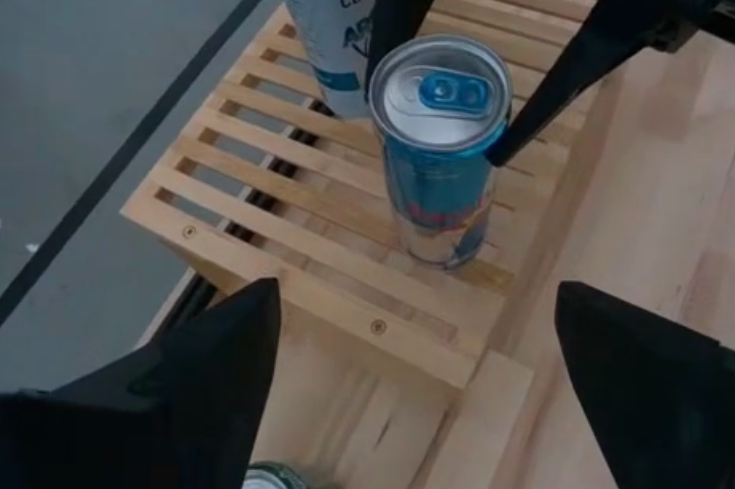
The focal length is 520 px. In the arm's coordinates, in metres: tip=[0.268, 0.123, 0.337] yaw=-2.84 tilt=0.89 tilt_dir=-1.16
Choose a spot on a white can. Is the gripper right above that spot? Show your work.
White can: pixel (326, 8)
Going straight down, the gripper lands at: (458, 466)
Error right in the image ≈ -0.050 m
Error up in the image ≈ 0.192 m
Image right, in the arm's axes = (cos(yaw), sin(yaw)) = (cos(-2.84), sin(-2.84)) = (-0.955, -0.297)
Image up, in the arm's axes = (-sin(yaw), cos(yaw)) = (0.297, -0.955)
Move = error right · image right + error up · image up = -0.050 · (-0.955, -0.297) + 0.192 · (0.297, -0.955) = (0.105, -0.169) m
New position = tip + move = (0.268, 0.123) + (0.105, -0.169) = (0.373, -0.046) m
Distance to move = √(0.105² + (-0.169)²) = 0.199 m
Lined up (within 0.02 m)? 0.199 ≥ 0.02, so no
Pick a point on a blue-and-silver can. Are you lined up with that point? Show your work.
Blue-and-silver can: pixel (437, 152)
Going straight down, the gripper lands at: (458, 466)
Error right in the image ≈ 0.003 m
Error up in the image ≈ 0.072 m
Image right, in the arm's axes = (cos(yaw), sin(yaw)) = (cos(-2.84), sin(-2.84)) = (-0.955, -0.297)
Image up, in the arm's axes = (-sin(yaw), cos(yaw)) = (0.297, -0.955)
Move = error right · image right + error up · image up = 0.003 · (-0.955, -0.297) + 0.072 · (0.297, -0.955) = (0.019, -0.070) m
New position = tip + move = (0.268, 0.123) + (0.019, -0.070) = (0.287, 0.053) m
Distance to move = √(0.019² + (-0.070)²) = 0.073 m
Lined up (within 0.02 m)? 0.073 ≥ 0.02, so no
